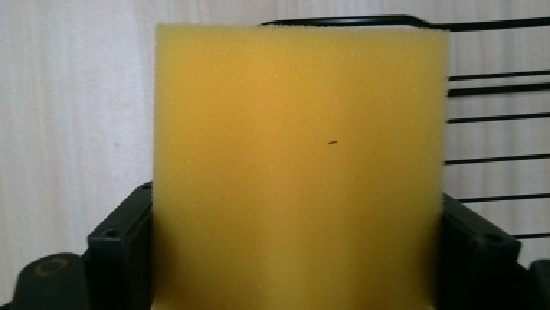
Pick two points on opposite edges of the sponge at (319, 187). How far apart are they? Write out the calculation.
Actual size ≈ 6.6 cm
Opposite edges: (153, 184), (441, 190)
Apparent size = sqrt((441 - 153)^2 + (190 - 184)^2) = 288 px
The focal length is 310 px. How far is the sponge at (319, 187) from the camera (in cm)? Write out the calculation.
Depth = focal length * actual size / apparent size = 310 * 6.6 / 288 = 7.1 cm
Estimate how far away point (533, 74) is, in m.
0.170
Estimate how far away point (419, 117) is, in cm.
6.6
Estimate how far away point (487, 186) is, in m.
0.174
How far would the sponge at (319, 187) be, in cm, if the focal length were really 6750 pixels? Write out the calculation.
Depth = focal length * actual size / apparent size = 6750 * 6.6 / 288 = 154.7 cm
